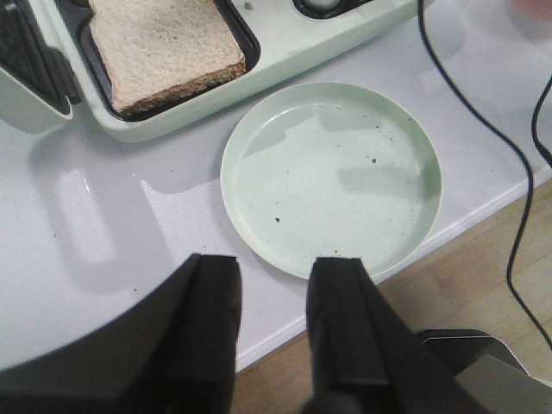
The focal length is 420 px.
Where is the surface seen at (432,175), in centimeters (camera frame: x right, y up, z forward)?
(13.3, 1.0, 36.2)

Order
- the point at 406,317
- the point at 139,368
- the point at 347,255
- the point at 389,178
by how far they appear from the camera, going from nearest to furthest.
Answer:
the point at 139,368
the point at 347,255
the point at 389,178
the point at 406,317

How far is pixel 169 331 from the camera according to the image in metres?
0.08

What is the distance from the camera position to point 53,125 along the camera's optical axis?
0.944 ft

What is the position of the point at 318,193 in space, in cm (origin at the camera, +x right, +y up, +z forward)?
(3.6, -0.5, 36.6)

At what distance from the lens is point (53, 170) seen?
0.38 meters

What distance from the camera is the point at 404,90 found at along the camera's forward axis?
41.2 centimetres

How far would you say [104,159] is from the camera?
38.7 centimetres

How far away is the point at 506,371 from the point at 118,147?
0.74 metres

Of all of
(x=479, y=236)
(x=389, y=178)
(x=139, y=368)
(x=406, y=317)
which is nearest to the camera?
(x=139, y=368)

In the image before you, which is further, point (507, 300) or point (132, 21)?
point (507, 300)

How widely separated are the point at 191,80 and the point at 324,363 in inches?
11.26

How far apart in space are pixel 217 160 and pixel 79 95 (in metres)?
0.12

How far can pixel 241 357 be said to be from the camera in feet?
1.07

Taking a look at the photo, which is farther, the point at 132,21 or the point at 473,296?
the point at 473,296

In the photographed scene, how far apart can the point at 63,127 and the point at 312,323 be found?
0.38 m

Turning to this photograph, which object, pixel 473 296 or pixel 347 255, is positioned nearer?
pixel 347 255

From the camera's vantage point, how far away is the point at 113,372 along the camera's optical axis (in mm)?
64

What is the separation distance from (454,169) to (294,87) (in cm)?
16.1

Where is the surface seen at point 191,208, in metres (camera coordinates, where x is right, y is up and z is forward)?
(-0.074, -0.018, 0.368)

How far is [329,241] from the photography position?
35.0 cm

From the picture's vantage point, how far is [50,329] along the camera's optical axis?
1.088 feet

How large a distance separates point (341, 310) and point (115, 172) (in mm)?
336
